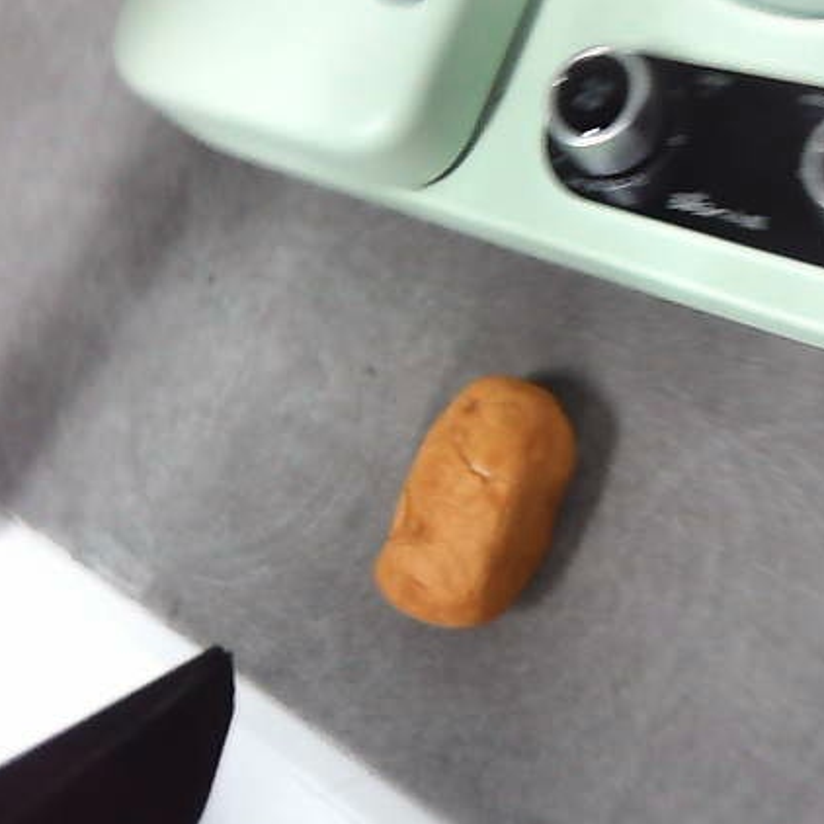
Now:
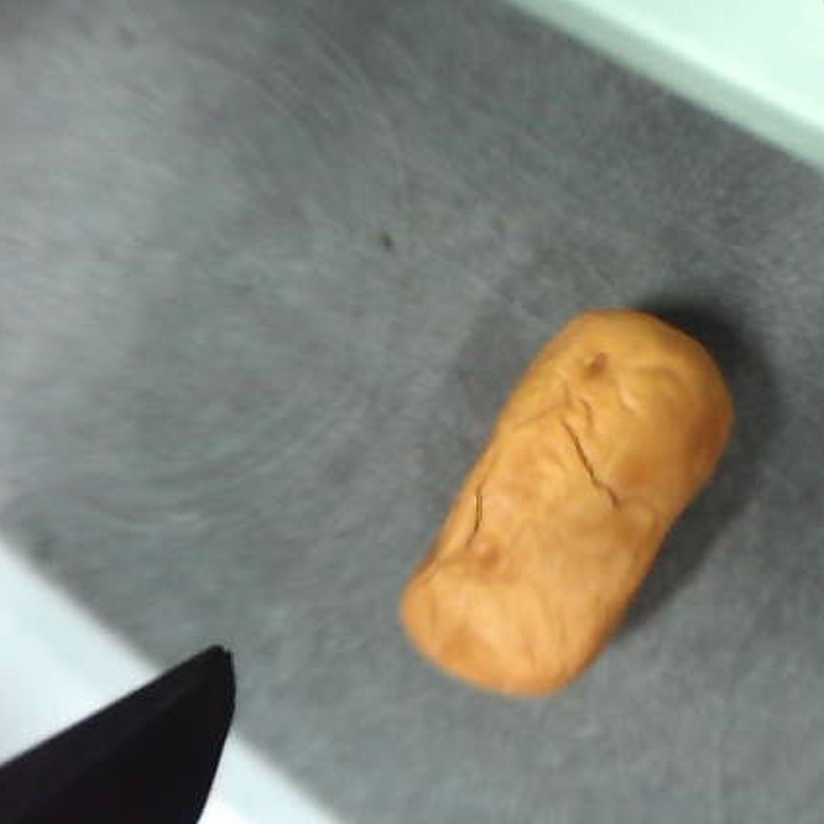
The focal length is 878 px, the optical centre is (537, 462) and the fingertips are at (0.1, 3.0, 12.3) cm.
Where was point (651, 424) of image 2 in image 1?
[501, 432]
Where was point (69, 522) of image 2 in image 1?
[189, 588]
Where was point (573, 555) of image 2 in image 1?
[463, 517]
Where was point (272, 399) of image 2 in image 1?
[310, 483]
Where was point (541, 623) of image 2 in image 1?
[452, 564]
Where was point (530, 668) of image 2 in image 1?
[450, 596]
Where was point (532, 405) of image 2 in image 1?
[434, 434]
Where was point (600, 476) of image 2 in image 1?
[474, 467]
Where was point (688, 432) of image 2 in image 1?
[524, 434]
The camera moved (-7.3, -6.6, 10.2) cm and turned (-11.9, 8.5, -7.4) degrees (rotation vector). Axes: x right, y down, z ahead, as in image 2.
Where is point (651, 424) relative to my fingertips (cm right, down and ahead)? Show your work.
Same point in image 1: (501, 432)
Lens distortion: small
With the camera's turn undone = (501, 432) rotated by (11.9, -8.5, 7.4) degrees = (382, 230)
Disparity in x = 382 - 651 = -269 px
Pixels from centre = 382 - 537 = -155 px
Depth = (focal length * move right - pixels from centre * move ahead) / disparity = (878 * (-7.3) - (-155) * 10.2) / (-269) = (-6409.4 - (-1581)) / (-269) = -4828.4 / (-269) = 17.9 cm
Right of the camera = (x - centre x) * depth / focal length = (651 - 537) * 17.9 / 878 = 2.3 cm
Down from the camera = (y - centre y) * depth / focal length = (424 - 462) * 17.9 / 878 = -0.8 cm
Offset = (right, down, depth) - fingertips = (2.3, -0.8, 17.9) - (0.1, 3.0, 12.3) = (2.2, -3.8, 5.6) cm
Between the fingers? no
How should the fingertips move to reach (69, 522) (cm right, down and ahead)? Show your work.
Same point in image 1: (189, 588)
Lens distortion: small
With the camera's turn undone = (189, 588) rotated by (11.9, -8.5, 7.4) degrees = (26, 349)
Disparity in y = 349 - 522 = -173 px
Pixels from centre = 349 - 462 = -113 px
Depth = (focal length * move down - pixels from centre * move ahead) / disparity = (878 * (-6.6) - (-113) * 10.2) / (-173) = (-5794.8 - (-1152.6)) / (-173) = -4642.2 / (-173) = 26.8 cm
Right of the camera = (x - centre x) * depth / focal length = (69 - 537) * 26.8 / 878 = -14.3 cm
Down from the camera = (y - centre y) * depth / focal length = (522 - 462) * 26.8 / 878 = 1.8 cm
Offset = (right, down, depth) - fingertips = (-14.3, 1.8, 26.8) - (0.1, 3.0, 12.3) = (-14.4, -1.2, 14.5) cm
Between the fingers? no
